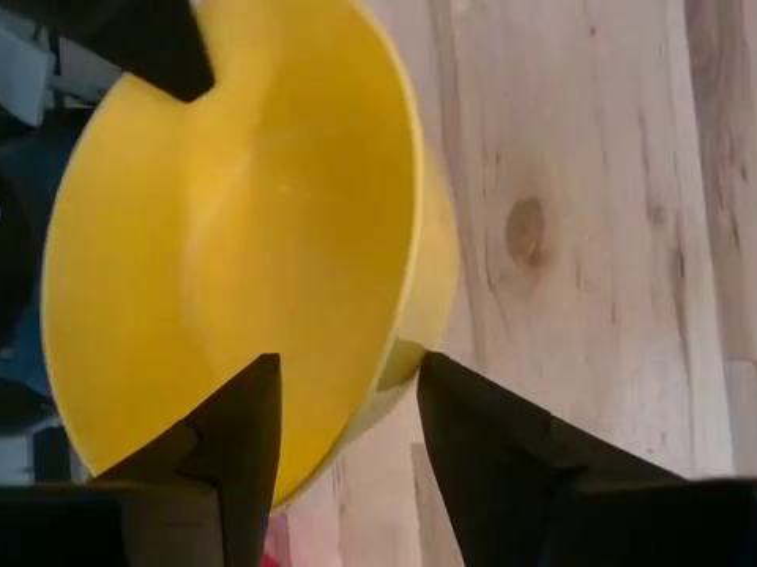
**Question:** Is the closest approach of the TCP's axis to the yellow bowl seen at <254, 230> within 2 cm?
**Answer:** nope

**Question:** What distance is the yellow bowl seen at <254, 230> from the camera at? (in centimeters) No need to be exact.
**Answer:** Close to 16 cm.

